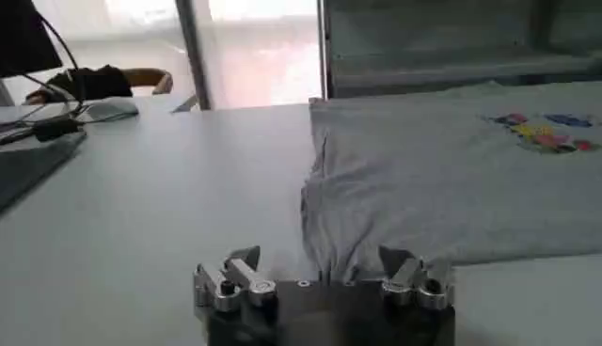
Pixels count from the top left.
[request] Depth estimate for the surface at column 498, row 44, please. Give it in centimetres. Leave out the unit.
[reply] 136.9
[request] Camera-to-surface at column 21, row 106 range, in centimetres? Leave out the unit.
[reply] 86.1
[request] Tell me the distance between the camera and the surface at column 483, row 288. Give it in centimetres. Leave out the unit.
[reply] 20.4
